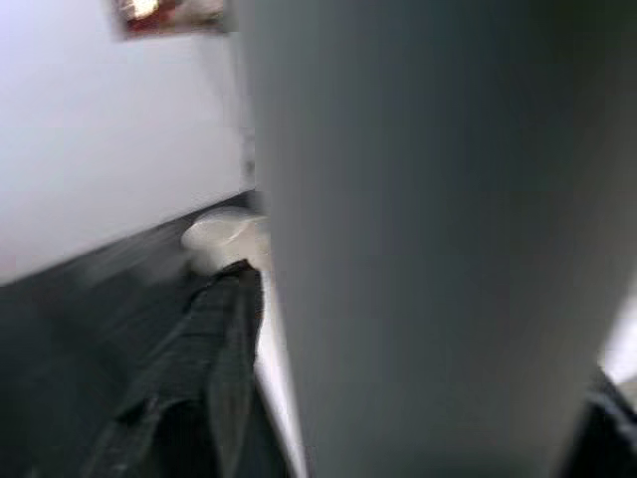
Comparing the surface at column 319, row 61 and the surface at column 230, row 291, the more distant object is the surface at column 230, row 291.
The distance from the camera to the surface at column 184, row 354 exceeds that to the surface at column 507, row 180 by 0.9 inches.
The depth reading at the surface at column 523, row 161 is 1.7 inches.
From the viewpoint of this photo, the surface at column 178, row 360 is 2.5 inches away.
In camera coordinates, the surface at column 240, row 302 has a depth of 3.1 inches.
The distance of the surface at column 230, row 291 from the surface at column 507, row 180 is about 2.3 inches.
